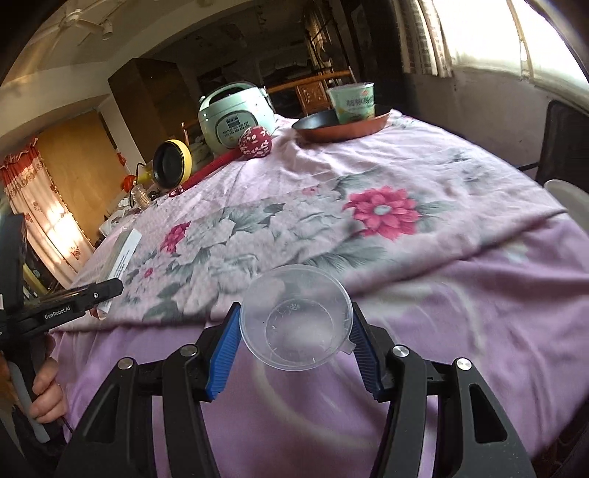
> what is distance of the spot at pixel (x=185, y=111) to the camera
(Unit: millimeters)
2404 millimeters.
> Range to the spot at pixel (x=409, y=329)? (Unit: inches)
5.1 inches.
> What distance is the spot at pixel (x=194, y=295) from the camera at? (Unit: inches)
8.2 inches.
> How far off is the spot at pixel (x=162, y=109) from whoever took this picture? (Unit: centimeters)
184.4 centimeters.
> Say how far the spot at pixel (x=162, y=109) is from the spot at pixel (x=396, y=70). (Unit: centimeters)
234.6 centimeters.
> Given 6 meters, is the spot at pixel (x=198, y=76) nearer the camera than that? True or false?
True.
